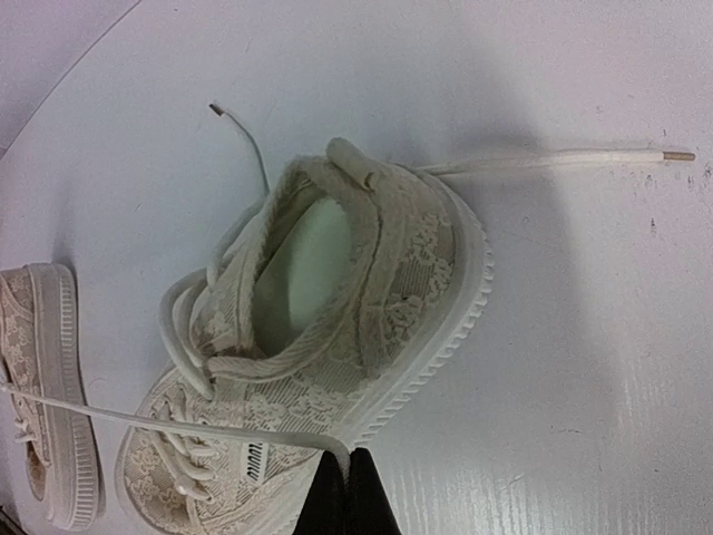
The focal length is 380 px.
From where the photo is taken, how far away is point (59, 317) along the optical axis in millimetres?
272

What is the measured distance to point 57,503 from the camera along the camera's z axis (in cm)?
20.9

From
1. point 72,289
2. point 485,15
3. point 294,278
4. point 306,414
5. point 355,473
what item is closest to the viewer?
point 355,473

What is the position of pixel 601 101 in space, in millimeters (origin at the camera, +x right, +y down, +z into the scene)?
(118, -77, 141)

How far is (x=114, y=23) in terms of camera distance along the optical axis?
39.1 cm

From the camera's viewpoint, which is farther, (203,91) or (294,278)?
(203,91)

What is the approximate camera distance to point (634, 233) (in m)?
0.13

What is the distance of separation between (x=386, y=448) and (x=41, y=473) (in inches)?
11.81

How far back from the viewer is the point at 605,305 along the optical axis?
0.13 meters

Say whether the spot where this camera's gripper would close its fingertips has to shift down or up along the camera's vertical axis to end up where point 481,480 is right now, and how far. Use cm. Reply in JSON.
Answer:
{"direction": "down", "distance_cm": 4.1}

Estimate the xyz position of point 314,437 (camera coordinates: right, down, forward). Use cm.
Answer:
(-1.1, 5.5, 11.5)

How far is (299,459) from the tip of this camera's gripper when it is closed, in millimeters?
39

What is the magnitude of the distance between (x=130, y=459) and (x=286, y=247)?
15.0cm

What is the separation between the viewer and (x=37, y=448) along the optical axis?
22.1 cm

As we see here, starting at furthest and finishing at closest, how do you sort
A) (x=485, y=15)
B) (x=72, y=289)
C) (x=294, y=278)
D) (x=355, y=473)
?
1. (x=72, y=289)
2. (x=485, y=15)
3. (x=294, y=278)
4. (x=355, y=473)

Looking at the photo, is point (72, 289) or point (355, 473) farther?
point (72, 289)

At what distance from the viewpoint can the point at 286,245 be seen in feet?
0.44

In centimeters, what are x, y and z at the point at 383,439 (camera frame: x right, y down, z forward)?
(1.6, 7.8, 16.3)

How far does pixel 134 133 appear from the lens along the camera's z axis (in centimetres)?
29.2

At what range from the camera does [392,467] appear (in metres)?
0.16

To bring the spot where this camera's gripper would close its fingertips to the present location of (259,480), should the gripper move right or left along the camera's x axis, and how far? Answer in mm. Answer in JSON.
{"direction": "left", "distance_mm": 36}

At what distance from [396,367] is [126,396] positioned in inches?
9.07

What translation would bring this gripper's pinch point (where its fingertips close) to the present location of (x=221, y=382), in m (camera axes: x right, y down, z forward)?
(-0.045, -0.013, 0.027)

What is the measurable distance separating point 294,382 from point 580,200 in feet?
0.45

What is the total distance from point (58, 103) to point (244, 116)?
0.44m
